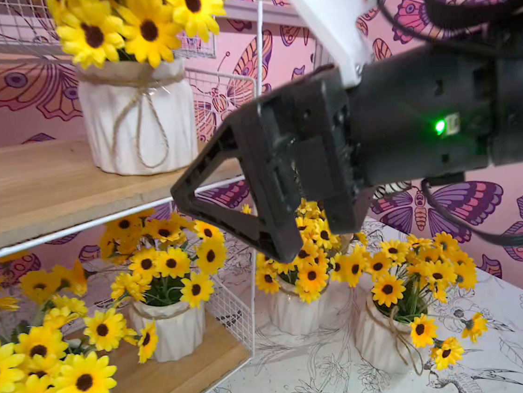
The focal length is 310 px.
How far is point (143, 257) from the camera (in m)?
0.353
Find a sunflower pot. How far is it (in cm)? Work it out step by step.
Location: (134, 99)
Edge pixels: (84, 123), (193, 111)
Size in pixels = sqrt((193 - 84)^2 + (123 - 111)^2) = 110 px
Real size ≈ 8.3 cm
Distance = focal length * real size / size in pixels = 310 * 8.3 / 110 = 23.4 cm
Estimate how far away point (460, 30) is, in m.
0.132
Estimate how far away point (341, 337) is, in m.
0.470
